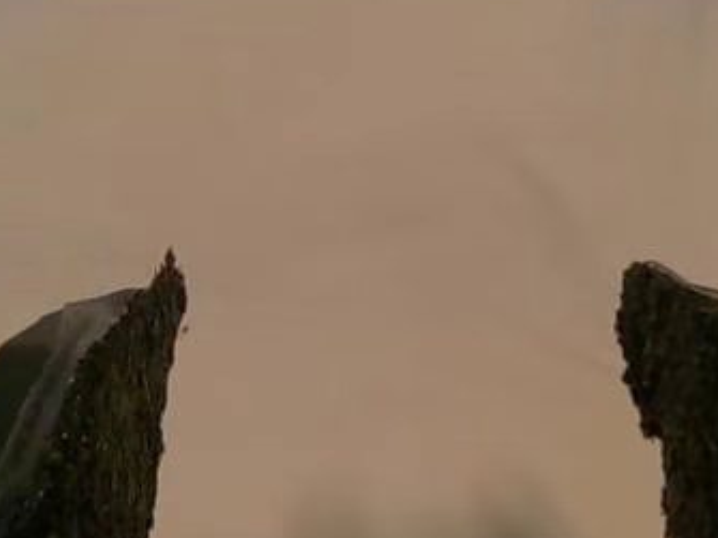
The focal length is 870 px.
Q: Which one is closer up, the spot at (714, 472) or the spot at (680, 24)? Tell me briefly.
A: The spot at (714, 472), by the look of it.
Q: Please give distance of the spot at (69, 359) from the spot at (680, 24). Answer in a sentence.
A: I get 0.382 meters.
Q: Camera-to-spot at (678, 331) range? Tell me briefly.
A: Close to 0.096 meters.
